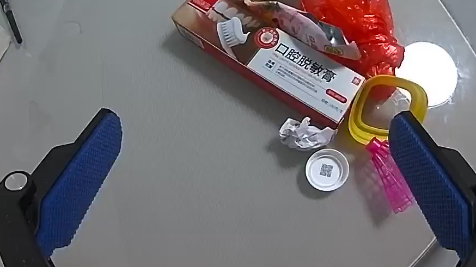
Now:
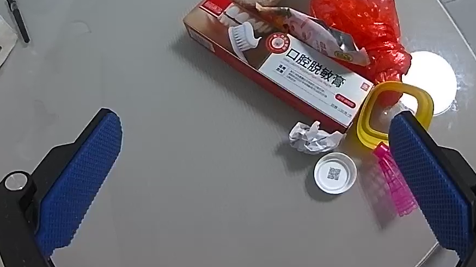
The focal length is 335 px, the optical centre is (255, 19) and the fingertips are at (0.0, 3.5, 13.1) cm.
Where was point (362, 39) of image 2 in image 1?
[353, 32]
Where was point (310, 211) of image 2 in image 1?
[304, 209]
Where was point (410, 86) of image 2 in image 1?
[404, 79]
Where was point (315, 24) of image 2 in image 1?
[304, 18]
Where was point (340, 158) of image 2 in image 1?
[332, 154]
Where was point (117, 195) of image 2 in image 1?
[115, 194]
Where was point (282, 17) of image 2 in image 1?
[271, 11]
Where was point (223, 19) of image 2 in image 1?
[211, 15]
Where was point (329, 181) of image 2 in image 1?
[321, 177]
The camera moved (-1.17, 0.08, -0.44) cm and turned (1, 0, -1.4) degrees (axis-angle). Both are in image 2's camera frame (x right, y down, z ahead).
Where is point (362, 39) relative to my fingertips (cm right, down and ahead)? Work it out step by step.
Match in image 1: (353, 32)
Lens distortion: small
With the camera's turn undone = (353, 32) rotated by (-1, 0, 1.4) degrees = (353, 40)
Shift in x = 353 - 362 = -9 px, too small to triangulate
Estimated depth ≈ 31.5 cm
Right of the camera ≈ 10.5 cm
Down from the camera ≈ 1.9 cm
Offset = (right, down, depth) - fingertips = (10.5, 1.9, 31.5) - (0.0, 3.5, 13.1) = (10.5, -1.6, 18.4) cm
Between the fingers? no
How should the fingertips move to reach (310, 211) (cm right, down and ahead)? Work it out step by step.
Match in image 1: (304, 209)
Lens distortion: too large to triangulate
Estimated depth ≈ 27.5 cm
Right of the camera ≈ 5.2 cm
Down from the camera ≈ 18.1 cm
Offset = (right, down, depth) - fingertips = (5.2, 18.1, 27.5) - (0.0, 3.5, 13.1) = (5.2, 14.6, 14.4) cm
Between the fingers? no
